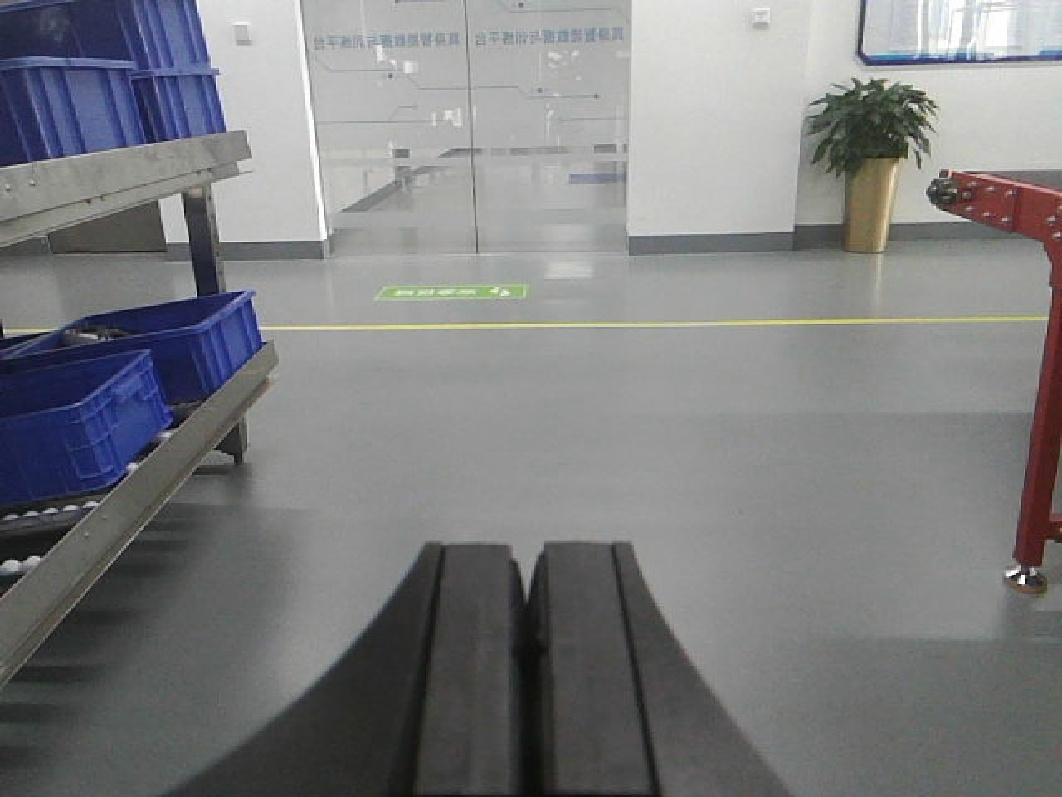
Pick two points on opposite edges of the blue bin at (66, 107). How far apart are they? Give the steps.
Actual span ≈ 14.4 cm
Opposite edges: (59, 59), (73, 154)
Span in the image = √((73 − 59)² + (154 − 59)²) = 96 px
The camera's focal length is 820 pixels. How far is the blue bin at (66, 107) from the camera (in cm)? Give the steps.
Distance = focal length × actual span / span in the image = 820 × 14.4 / 96 = 123.0 cm
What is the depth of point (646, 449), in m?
2.285
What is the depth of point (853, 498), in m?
1.974
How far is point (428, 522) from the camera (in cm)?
195.7
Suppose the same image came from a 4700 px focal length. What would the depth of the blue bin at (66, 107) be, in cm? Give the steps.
Distance = focal length × actual span / span in the image = 4700 × 14.4 / 96 = 705.0 cm
